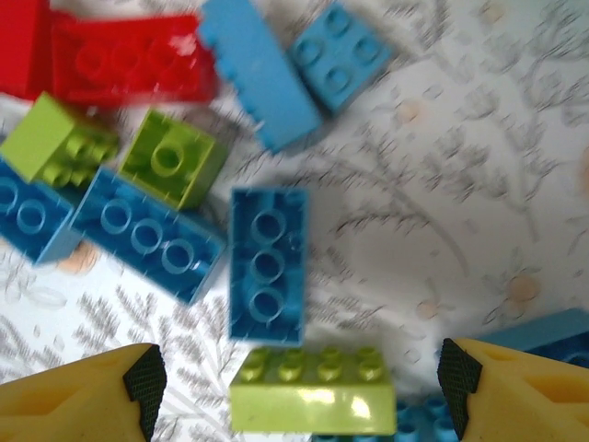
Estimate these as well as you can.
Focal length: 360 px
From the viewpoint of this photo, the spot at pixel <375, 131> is 16 cm away.
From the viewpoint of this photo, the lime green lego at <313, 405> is 14 cm away.
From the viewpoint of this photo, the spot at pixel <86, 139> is 15 cm away.
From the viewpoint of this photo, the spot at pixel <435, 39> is 16 cm away.
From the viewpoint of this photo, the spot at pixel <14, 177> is 16 cm away.
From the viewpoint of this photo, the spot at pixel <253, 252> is 15 cm away.
